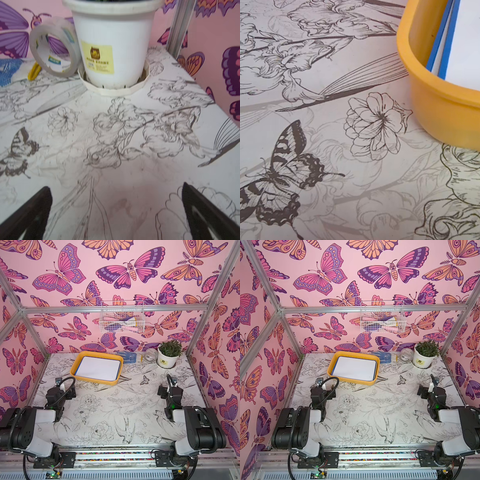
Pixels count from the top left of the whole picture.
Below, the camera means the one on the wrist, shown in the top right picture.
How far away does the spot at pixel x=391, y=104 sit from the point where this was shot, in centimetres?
It's roughly 23.8 cm from the lens.

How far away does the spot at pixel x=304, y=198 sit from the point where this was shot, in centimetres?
It's roughly 19.7 cm from the lens.

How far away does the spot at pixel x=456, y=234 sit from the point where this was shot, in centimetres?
It's roughly 16.9 cm from the lens.

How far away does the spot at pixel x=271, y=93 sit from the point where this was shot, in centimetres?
It's roughly 26.0 cm from the lens.

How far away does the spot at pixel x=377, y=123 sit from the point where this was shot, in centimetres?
It's roughly 22.8 cm from the lens.

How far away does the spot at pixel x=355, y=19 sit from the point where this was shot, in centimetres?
It's roughly 32.1 cm from the lens.

